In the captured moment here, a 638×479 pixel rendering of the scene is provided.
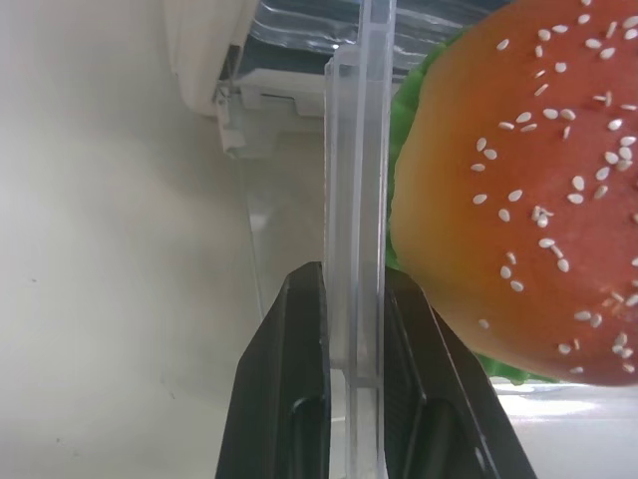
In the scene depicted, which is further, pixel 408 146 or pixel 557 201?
pixel 408 146

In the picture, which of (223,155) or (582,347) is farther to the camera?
(223,155)

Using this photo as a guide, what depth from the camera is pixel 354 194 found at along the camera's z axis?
85 mm

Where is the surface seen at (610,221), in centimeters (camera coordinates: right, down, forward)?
(5.2, -0.4, 6.9)

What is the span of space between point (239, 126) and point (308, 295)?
0.341ft

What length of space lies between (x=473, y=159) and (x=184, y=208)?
0.113 metres

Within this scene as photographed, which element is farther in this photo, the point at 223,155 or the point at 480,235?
the point at 223,155

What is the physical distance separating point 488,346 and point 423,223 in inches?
1.18

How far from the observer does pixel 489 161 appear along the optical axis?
3.07 inches

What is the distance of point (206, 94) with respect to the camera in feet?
0.499

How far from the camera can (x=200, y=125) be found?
16.4 cm

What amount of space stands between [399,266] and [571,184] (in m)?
0.040

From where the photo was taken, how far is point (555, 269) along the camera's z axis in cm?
7.1

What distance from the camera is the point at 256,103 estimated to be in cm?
16.2

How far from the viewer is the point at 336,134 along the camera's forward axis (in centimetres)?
8.9

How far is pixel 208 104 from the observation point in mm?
156

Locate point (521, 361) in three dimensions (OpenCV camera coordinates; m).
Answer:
(0.041, 0.024, 0.079)
